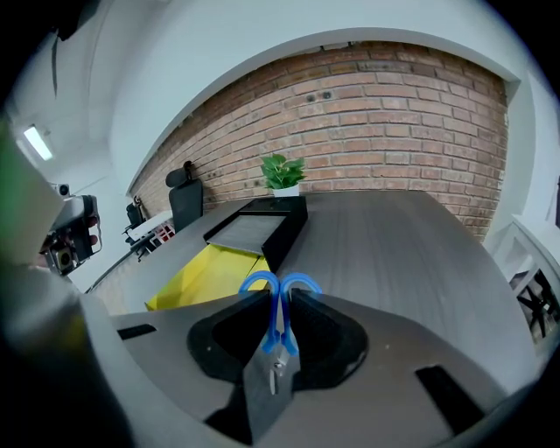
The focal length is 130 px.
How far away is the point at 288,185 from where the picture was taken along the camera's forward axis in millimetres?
452

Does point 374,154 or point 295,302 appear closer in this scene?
point 295,302

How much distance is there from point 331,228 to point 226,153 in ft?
2.407

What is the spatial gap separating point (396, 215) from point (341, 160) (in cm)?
32.4

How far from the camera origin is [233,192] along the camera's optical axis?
32.85 inches

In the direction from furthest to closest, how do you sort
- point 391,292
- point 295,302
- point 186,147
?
point 186,147, point 391,292, point 295,302

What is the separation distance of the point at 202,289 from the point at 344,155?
663 mm

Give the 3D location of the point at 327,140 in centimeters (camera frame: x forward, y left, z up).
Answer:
(48.9, -18.8, 35.6)

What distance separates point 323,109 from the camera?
427mm

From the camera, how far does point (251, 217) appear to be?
1.235 feet

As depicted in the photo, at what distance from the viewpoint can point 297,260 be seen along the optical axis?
0.905 ft

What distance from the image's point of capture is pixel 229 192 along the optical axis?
846 mm

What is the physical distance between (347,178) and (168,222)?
4.965ft

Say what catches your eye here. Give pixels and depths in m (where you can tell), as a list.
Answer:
- potted plant (283, 174): 0.428 m
- scissors (281, 325)
- dark counter (402, 235): 0.255 m
- yellow box (202, 278): 0.270 m
- black tray (260, 230): 0.308 m

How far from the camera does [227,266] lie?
293 mm

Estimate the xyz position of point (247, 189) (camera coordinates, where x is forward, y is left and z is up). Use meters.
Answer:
(0.781, 0.221, 0.215)

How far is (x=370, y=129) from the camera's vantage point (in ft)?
1.311

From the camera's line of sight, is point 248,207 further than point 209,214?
No
